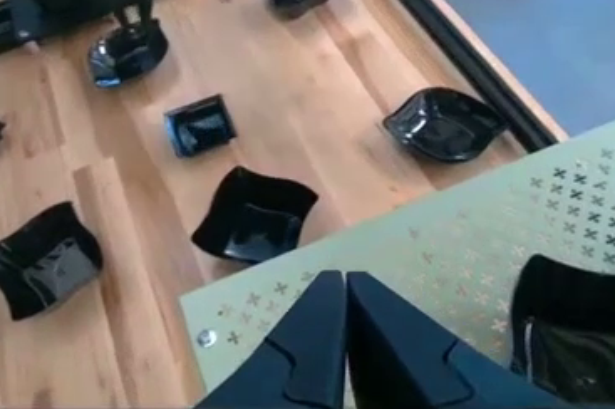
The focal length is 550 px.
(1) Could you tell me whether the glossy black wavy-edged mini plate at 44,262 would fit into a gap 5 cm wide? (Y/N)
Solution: N
